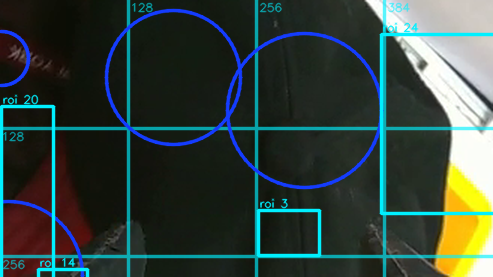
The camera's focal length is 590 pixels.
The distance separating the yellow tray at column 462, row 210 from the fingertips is 21 centimetres.
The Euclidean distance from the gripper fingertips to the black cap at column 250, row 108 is 4 centimetres.
